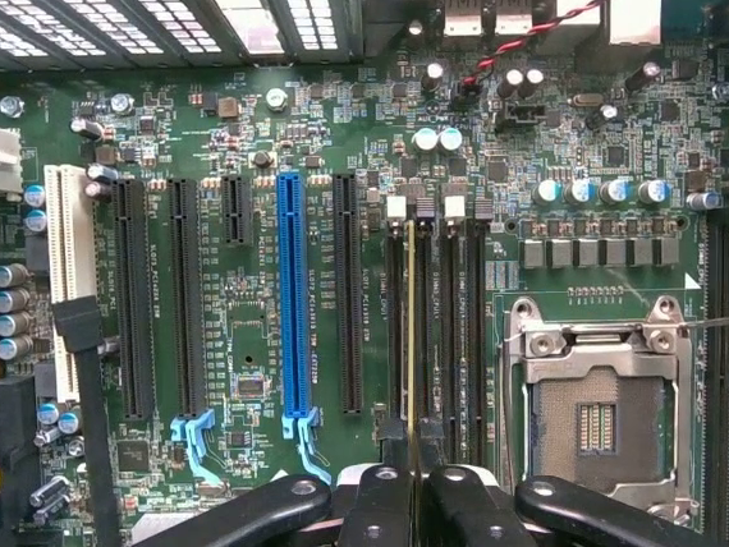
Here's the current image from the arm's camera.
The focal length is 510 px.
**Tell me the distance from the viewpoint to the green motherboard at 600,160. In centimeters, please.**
Depth: 19.0 cm.

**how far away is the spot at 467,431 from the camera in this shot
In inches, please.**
Its depth is about 7.7 in.

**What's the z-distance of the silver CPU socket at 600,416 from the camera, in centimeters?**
Roughly 19.4 cm from the viewpoint.

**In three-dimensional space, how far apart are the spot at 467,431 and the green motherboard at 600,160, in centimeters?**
~11.7 cm

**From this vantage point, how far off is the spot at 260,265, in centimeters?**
About 19.6 cm from the camera.

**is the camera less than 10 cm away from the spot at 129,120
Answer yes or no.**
No

